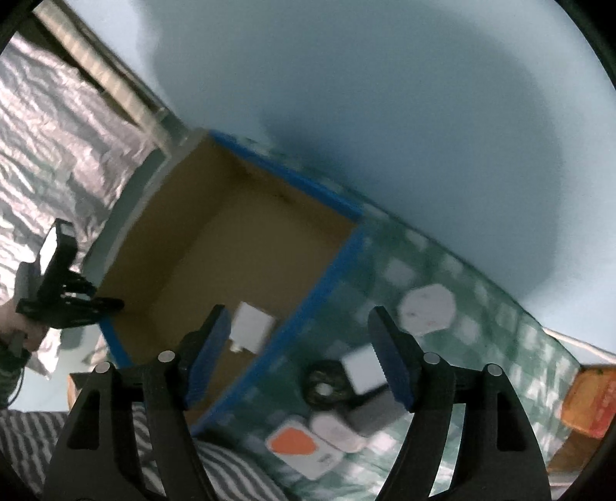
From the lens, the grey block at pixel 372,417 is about eight inches away.
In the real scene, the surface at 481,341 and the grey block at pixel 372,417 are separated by seven inches, point to point.
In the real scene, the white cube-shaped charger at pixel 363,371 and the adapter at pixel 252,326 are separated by five inches, point to point.
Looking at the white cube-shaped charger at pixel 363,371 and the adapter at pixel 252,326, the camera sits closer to the white cube-shaped charger.
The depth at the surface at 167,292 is fourteen inches.
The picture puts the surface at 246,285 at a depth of twelve inches.
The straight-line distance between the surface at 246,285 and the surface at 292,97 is nine inches.
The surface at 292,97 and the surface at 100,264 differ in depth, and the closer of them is the surface at 292,97.
